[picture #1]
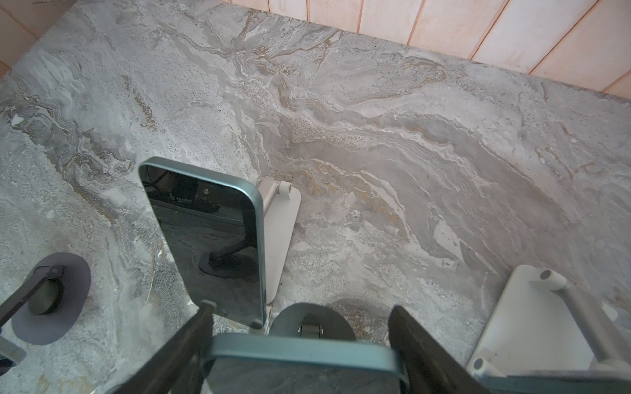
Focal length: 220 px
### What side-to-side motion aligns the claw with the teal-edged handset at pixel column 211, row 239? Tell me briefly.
From here, 52 mm to the left.

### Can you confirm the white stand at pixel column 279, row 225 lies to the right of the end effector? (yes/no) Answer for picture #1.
no

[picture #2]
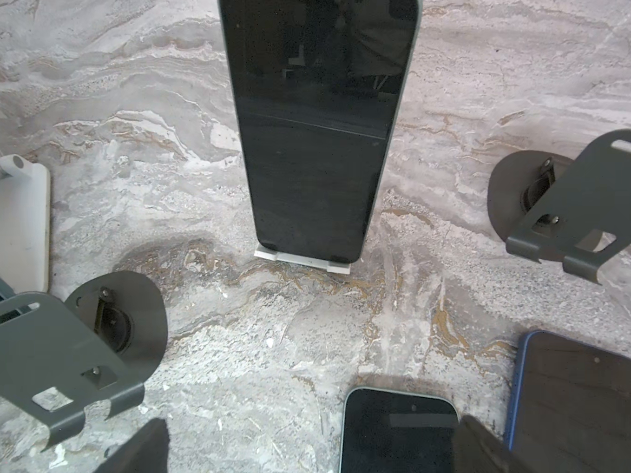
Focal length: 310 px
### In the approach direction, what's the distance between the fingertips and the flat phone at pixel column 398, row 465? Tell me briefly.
About 53 mm, forward only.

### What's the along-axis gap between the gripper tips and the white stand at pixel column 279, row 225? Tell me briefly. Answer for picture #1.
126 mm ahead.

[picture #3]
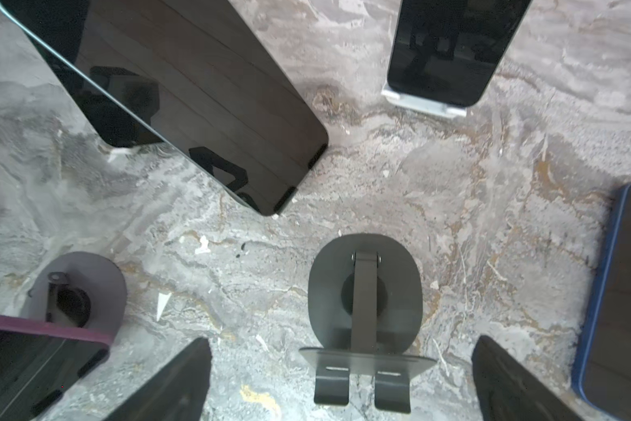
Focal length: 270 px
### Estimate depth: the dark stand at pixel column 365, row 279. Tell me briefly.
About 183 mm.

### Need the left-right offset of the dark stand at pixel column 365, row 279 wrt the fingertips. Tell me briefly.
Approximately 18 mm to the right.

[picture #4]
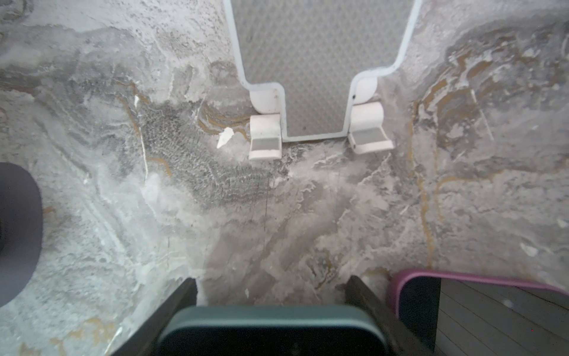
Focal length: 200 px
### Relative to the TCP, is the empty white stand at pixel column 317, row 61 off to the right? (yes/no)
yes

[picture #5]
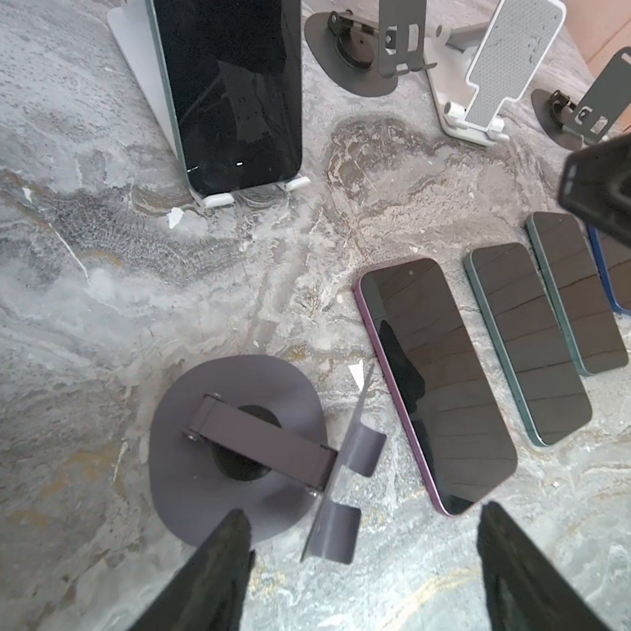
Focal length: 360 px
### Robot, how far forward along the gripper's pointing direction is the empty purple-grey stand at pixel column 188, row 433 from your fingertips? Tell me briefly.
That'd be 60 mm.

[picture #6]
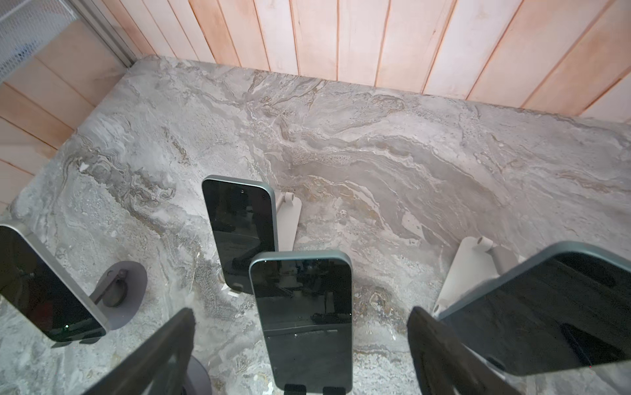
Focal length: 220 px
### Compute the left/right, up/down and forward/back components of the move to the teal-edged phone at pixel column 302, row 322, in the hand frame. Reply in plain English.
To get to the teal-edged phone at pixel column 302, row 322: 3 mm to the right, 73 mm down and 49 mm forward.

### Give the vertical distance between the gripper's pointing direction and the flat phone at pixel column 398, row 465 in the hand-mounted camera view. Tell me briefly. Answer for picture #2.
Target offset 105 mm down.

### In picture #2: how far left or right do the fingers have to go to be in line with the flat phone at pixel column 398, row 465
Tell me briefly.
It comes to 55 mm to the right.

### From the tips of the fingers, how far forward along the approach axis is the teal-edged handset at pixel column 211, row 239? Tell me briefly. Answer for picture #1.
46 mm in the pointing direction.

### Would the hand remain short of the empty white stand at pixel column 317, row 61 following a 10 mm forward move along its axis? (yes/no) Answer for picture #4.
yes

